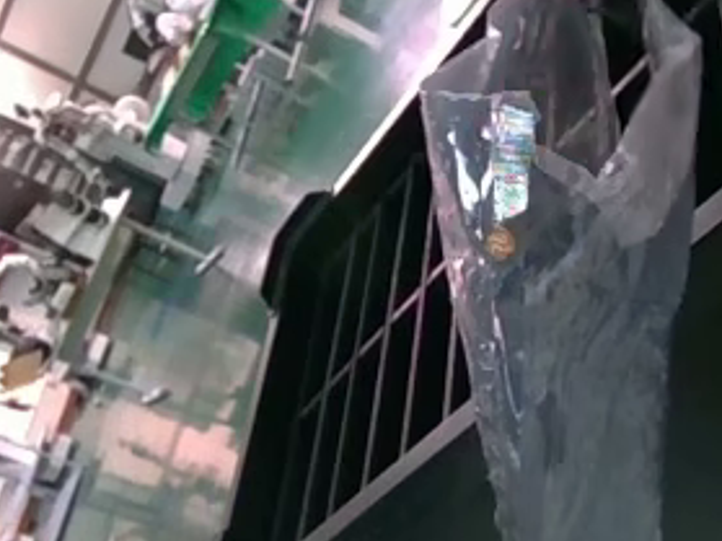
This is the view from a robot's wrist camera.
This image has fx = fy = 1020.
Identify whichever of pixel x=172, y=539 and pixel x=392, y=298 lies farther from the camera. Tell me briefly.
In this photo, of pixel x=172, y=539 and pixel x=392, y=298, the more distant one is pixel x=172, y=539.
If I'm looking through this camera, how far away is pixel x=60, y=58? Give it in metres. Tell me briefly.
Along the camera's viewing axis, pixel x=60, y=58 is 8.04m out.
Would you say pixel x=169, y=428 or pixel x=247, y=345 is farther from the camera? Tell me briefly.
From the camera's viewpoint, the farther of pixel x=169, y=428 and pixel x=247, y=345 is pixel x=169, y=428.
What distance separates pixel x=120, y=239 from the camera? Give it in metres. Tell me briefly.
Pixel x=120, y=239 sits 5.88m from the camera.
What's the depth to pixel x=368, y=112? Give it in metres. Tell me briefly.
Relative to the camera, pixel x=368, y=112 sits at a depth of 4.39m.
